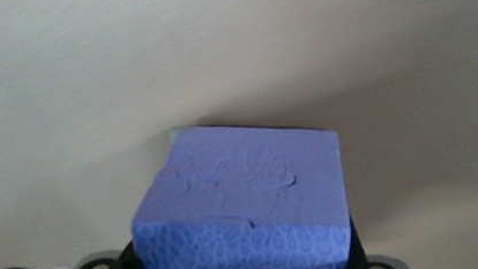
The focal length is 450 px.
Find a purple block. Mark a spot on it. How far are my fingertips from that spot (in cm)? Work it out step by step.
Where the fingertips would meet: at (251, 243), depth ~ 16.4 cm
Purple block: at (241, 224), depth ~ 11.3 cm
Ahead = object depth - fingertip depth = 11.3 - 16.4 = -5.1 cm
Right of the fingertips ~ 0.1 cm
Down from the fingertips ~ -2.4 cm
Total distance = sqrt(ahead**2 + right**2 + down**2) = sqrt((-5.1)**2 + 0.1**2 + (-2.4)**2) = 5.6 cm
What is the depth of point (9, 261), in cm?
19.8
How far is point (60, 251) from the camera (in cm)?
19.5
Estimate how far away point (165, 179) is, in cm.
13.2
